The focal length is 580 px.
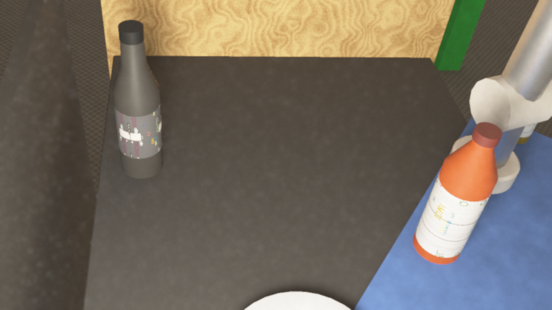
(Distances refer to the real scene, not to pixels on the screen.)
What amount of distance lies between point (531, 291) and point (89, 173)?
0.878 metres

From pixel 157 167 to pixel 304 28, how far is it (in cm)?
40.2

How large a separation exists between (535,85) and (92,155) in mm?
1720

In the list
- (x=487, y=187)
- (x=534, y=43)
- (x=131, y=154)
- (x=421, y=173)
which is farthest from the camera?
(x=421, y=173)

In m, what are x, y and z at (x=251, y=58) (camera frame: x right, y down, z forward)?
(-0.046, -0.180, 1.081)

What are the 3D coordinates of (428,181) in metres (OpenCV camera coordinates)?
(0.232, 0.040, 0.885)

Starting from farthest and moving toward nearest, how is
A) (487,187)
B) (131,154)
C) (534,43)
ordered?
(131,154) > (534,43) > (487,187)

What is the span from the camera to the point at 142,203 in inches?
31.43

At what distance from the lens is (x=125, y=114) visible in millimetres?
753

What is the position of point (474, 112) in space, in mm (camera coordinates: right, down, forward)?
(282, -60, 829)

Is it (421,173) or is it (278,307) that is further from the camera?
(421,173)

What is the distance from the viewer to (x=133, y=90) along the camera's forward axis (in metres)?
0.731

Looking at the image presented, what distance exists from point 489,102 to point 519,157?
0.194 m

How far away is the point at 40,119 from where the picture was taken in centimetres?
81.3

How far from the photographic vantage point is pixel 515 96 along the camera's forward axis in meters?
0.767

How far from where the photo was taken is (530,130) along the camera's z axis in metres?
0.950

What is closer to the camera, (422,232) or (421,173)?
(422,232)

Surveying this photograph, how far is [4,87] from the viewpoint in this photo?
0.693 m

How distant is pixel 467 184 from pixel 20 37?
59.9 centimetres

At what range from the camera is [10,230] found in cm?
65.6

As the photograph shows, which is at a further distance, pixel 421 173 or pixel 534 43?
pixel 421 173

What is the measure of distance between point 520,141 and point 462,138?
127 mm

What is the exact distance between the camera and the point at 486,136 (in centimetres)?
64.3
